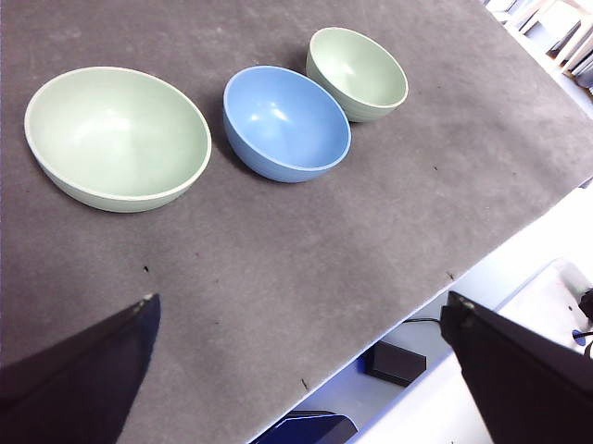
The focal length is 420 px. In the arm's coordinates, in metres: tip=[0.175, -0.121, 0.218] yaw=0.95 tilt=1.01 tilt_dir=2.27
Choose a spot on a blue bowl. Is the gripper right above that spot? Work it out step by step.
Blue bowl: at (285, 123)
Going straight down, the gripper lands at: (193, 424)
Error right in the picture ≈ 0.056 m
Error up in the picture ≈ 0.313 m
Picture right, in the arm's axes = (cos(yaw), sin(yaw)) = (cos(0.95), sin(0.95)) = (0.582, 0.813)
Picture up, in the arm's axes = (-sin(yaw), cos(yaw)) = (-0.813, 0.582)
Move = error right × picture right + error up × picture up = 0.056 × (0.582, 0.813) + 0.313 × (-0.813, 0.582) = (-0.222, 0.228) m
New position = tip + move = (0.175, -0.121) + (-0.222, 0.228) = (-0.047, 0.107) m
Length of the move = √((-0.222)² + 0.228²) = 0.318 m
Lined up (within 0.02 m)? 0.318 ≥ 0.02, so no
